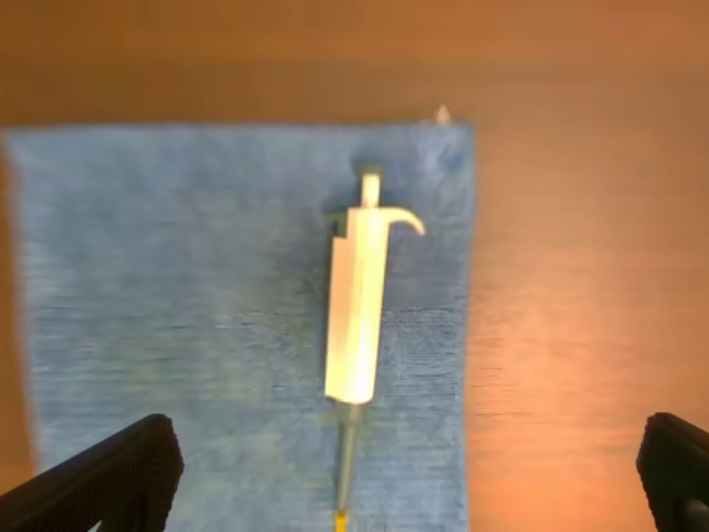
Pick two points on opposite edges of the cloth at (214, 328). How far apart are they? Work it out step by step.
Physical span ≈ 30.1 cm
Endpoints: (22, 329), (464, 327)
Apparent span = sqrt((464 - 22)^2 + (329 - 327)^2) = 442 px
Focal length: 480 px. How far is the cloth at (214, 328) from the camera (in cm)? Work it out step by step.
Depth = focal length * physical span / apparent span = 480 * 30.1 / 442 = 32.7 cm
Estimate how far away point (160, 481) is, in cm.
9.4
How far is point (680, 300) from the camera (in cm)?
32.8
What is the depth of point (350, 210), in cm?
29.9
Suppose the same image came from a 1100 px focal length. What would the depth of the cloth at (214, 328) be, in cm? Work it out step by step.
Depth = focal length * physical span / apparent span = 1100 * 30.1 / 442 = 74.9 cm
